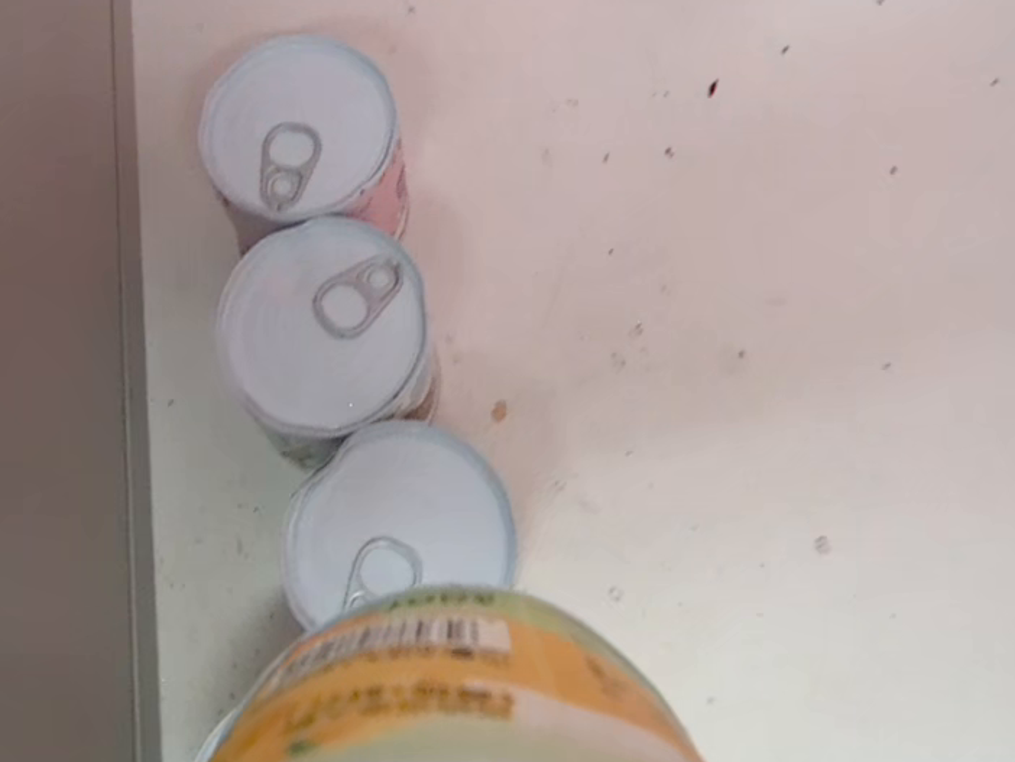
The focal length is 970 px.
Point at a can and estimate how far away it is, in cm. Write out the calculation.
Pixel: (298, 127)
Edges: (200, 147), (399, 131)
Span in pixels = √((399 − 200)² + (147 − 131)²) = 200 px
Actual span ≈ 7.5 cm
Depth = focal length × actual span ÷ span in pixels = 970 × 7.5 ÷ 200 = 36.4 cm
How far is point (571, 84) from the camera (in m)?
0.437
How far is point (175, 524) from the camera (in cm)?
37.6
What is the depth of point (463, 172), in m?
0.424
